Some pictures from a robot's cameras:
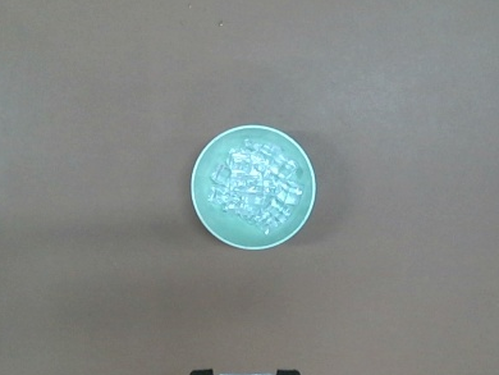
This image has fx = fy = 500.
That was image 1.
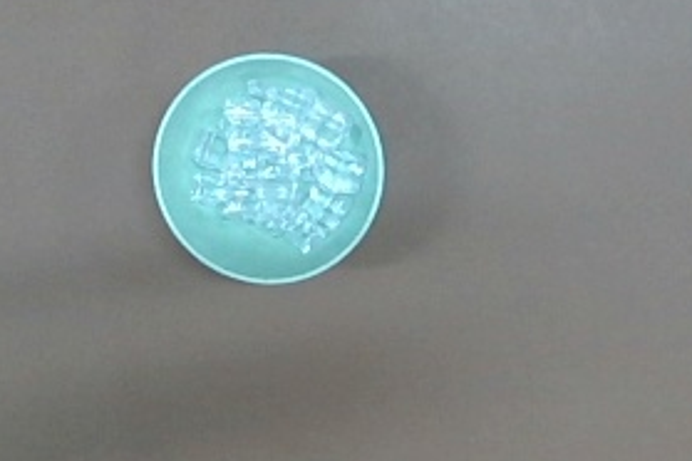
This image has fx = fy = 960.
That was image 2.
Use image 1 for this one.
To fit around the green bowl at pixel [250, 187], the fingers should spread 139 mm.
